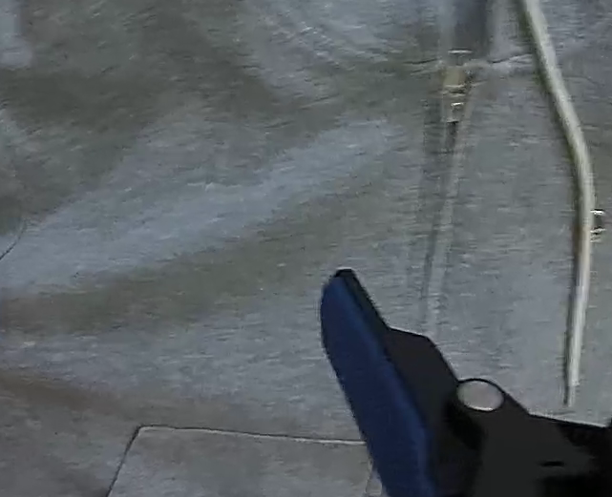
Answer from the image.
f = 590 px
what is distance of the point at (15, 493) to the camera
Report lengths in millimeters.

291 millimeters

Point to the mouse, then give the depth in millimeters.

I can't find the mouse in this picture.

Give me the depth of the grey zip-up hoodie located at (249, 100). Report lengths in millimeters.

235 millimeters

